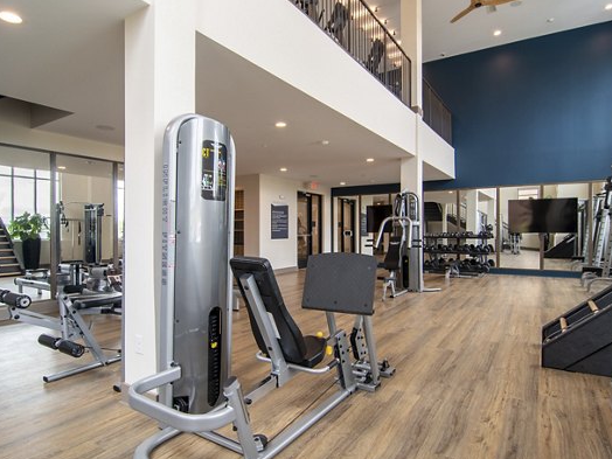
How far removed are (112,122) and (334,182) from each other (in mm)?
7056

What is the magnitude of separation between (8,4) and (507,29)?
1015 centimetres

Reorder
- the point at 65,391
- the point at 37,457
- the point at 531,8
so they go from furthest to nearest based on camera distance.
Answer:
1. the point at 531,8
2. the point at 65,391
3. the point at 37,457

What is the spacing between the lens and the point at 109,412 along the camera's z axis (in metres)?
2.30

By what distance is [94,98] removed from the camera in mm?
3783

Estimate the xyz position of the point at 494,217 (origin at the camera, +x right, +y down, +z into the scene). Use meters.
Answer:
(5.05, -0.31, 9.80)

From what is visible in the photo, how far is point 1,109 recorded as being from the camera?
462 centimetres

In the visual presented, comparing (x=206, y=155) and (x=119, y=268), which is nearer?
(x=206, y=155)

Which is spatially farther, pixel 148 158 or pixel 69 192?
pixel 69 192

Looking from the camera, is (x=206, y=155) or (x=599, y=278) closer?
(x=206, y=155)

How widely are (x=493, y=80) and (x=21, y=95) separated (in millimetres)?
10165

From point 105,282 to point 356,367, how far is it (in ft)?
10.5

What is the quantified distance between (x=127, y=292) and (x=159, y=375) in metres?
0.82

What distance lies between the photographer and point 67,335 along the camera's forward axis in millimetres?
3004

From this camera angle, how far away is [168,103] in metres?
2.23

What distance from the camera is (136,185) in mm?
2290

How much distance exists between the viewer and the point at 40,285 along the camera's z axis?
461 cm

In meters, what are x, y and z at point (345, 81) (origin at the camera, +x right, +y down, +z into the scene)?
(0.47, -1.79, 4.42)

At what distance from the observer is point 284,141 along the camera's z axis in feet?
19.3

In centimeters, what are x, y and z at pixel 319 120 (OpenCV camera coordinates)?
(17, -137, 462)

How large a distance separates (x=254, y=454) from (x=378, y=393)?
115cm

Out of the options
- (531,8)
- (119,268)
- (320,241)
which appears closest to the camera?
(119,268)

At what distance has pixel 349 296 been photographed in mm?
2308
